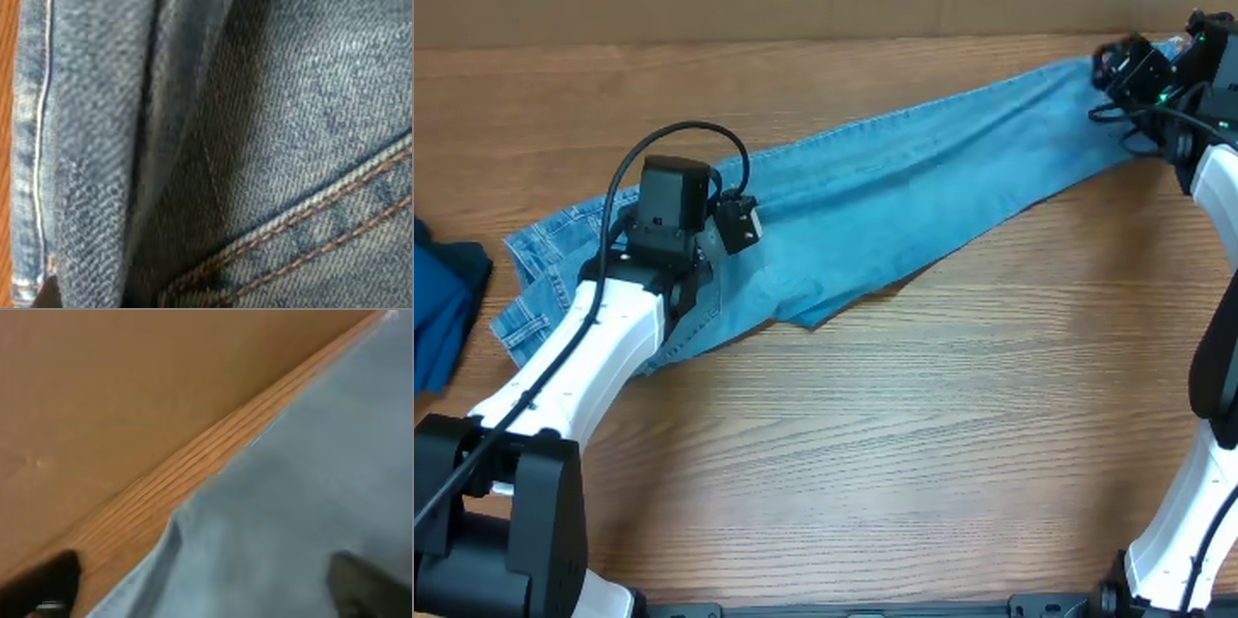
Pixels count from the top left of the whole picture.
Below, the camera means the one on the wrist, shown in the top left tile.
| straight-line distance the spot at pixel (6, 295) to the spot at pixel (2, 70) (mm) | 134 |
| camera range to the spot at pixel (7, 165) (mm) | 258 |
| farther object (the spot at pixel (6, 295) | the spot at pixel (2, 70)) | spot at pixel (6, 295) |
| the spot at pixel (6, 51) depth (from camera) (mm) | 230 |
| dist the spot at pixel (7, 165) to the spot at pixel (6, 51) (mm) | 59 |
